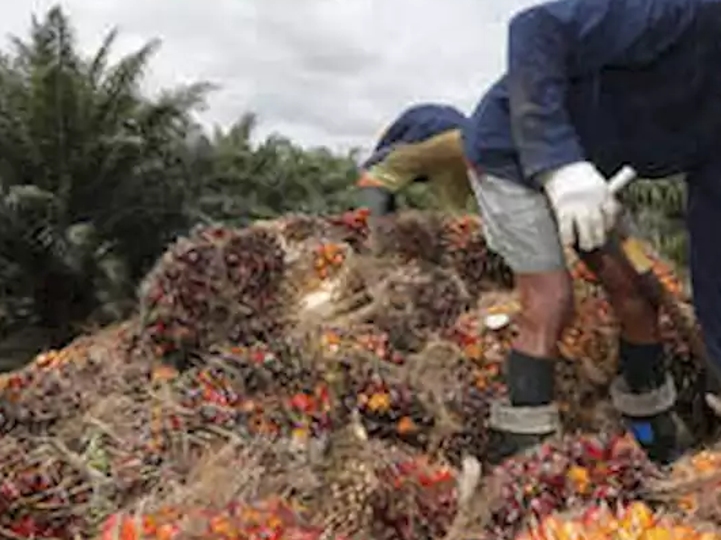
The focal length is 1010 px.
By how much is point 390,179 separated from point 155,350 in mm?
1833

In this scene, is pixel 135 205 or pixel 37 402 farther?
pixel 135 205

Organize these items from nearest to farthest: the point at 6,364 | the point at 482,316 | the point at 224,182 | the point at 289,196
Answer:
the point at 482,316 → the point at 6,364 → the point at 224,182 → the point at 289,196

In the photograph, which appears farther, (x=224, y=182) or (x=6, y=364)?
(x=224, y=182)

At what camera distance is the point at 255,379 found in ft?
11.2

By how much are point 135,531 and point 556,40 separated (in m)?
1.84

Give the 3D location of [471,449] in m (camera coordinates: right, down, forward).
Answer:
(0.35, 0.56, 3.22)

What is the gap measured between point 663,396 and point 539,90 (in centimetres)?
116

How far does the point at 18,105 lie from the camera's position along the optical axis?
12.3 meters

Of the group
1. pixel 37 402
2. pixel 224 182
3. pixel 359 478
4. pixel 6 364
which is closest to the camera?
pixel 359 478

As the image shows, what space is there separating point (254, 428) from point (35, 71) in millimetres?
10137

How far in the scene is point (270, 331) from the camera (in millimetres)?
4127

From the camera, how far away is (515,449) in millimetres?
2916

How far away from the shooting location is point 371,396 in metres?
3.24

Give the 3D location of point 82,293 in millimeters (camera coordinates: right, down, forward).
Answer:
(-3381, 273, 12562)

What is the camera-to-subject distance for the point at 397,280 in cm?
426

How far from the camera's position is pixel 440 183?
5.92 meters

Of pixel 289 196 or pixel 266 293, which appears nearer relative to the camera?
pixel 266 293

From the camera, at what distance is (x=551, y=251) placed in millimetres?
2962

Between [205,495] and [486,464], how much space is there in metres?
1.40

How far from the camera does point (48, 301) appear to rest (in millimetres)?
12499

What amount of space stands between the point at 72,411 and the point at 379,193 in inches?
96.2

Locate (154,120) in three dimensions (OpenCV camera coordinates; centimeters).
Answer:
(-260, -191, 1286)
